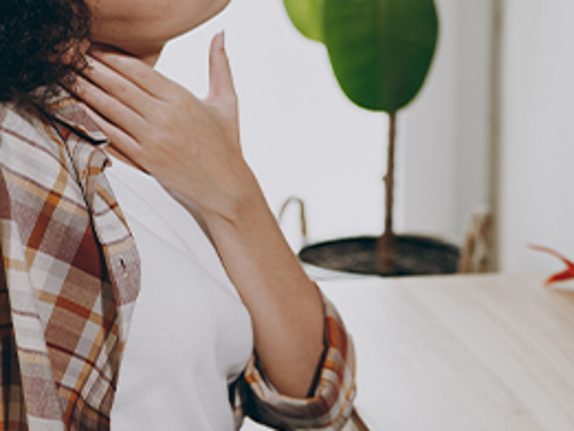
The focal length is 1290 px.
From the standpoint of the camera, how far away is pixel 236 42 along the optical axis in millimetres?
2155

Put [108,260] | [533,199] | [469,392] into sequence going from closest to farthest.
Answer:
1. [108,260]
2. [469,392]
3. [533,199]

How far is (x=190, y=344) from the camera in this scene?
0.92 metres

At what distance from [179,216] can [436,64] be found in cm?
127

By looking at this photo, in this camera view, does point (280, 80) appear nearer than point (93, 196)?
No

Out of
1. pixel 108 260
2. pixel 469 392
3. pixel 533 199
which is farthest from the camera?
pixel 533 199

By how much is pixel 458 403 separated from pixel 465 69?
1.15 metres

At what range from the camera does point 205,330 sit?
928 millimetres

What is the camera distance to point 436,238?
6.68 feet

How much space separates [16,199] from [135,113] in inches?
5.1

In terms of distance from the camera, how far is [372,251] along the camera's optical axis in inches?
79.8

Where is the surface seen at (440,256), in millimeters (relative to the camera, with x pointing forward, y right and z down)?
(2005, 239, 63)

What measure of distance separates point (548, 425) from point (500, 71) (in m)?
1.20

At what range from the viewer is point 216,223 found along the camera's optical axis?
38.3 inches

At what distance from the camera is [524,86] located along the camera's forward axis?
2.07 meters

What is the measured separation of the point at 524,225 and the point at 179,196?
1207 mm

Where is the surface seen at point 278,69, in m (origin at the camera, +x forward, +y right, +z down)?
(2.17, -0.01, -0.25)

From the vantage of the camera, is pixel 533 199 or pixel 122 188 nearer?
pixel 122 188

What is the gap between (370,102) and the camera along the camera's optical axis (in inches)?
70.6

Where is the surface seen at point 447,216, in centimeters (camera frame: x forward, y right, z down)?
(224, 28, 0)

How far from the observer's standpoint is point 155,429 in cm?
92

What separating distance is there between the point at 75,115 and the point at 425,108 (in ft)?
4.33

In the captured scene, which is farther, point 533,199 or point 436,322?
point 533,199
